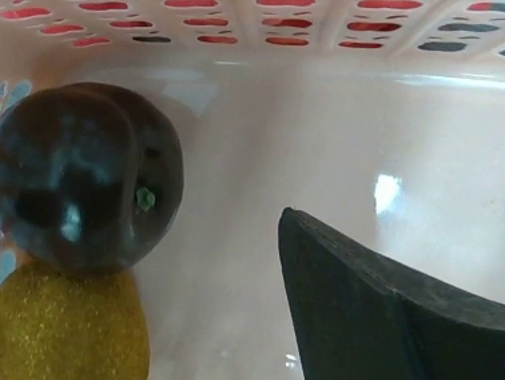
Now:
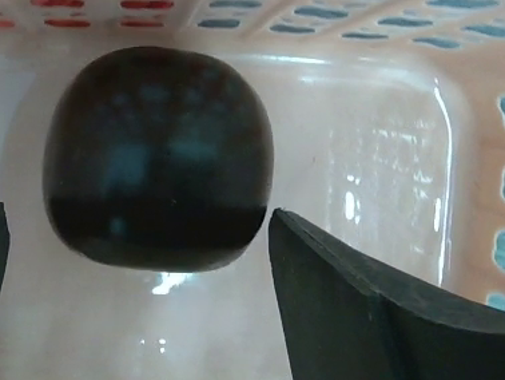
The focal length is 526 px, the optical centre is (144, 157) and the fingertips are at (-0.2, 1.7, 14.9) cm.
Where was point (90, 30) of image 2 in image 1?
[305, 48]
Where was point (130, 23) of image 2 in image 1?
[348, 43]
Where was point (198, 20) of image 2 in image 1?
[420, 42]
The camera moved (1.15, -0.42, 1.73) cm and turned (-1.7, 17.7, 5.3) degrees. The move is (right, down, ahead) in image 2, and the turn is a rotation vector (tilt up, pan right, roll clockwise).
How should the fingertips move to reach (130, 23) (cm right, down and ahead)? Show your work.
In image 1: (348, 43)
Lens distortion: small
With the camera's turn undone = (348, 43) rotated by (1.7, -17.7, -5.3) degrees = (166, 24)
Disparity in x = 166 − 130 = 36 px
Pixels from centre = 166 − 144 = 22 px
Depth = (focal length × move right − pixels from centre × move ahead) / disparity = (526 × 1.15 − 22 × 1.73) / 36 = (604.9 − 38.06) / 36 = 566.84 / 36 = 15.7 cm
Right of the camera = (x − centre x) × depth / focal length = (130 − 144) × 15.7 / 526 = -0.4 cm
Down from the camera = (y − centre y) × depth / focal length = (23 − 157) × 15.7 / 526 = -4.0 cm
From the fingertips = (right, down, depth) − fingertips = (-0.4, -4.0, 15.7) − (-0.2, 1.7, 14.9) = (-0.2, -5.7, 0.8) cm
If I closed now, would that point be between the fingertips? no
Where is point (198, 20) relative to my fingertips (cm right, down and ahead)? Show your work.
In image 1: (420, 42)
Lens distortion: small, but there's too little parallax to triangulate reliably
Depth by eye ≈ 14.6 cm
Right of the camera = (x − centre x) × depth / focal length = (198 − 144) × 14.6 / 526 = 1.5 cm
Down from the camera = (y − centre y) × depth / focal length = (20 − 157) × 14.6 / 526 = -3.8 cm
From the fingertips = (right, down, depth) − fingertips = (1.5, -3.8, 14.6) − (-0.2, 1.7, 14.9) = (1.7, -5.5, -0.3) cm
If I closed now, would that point be between the fingertips? no
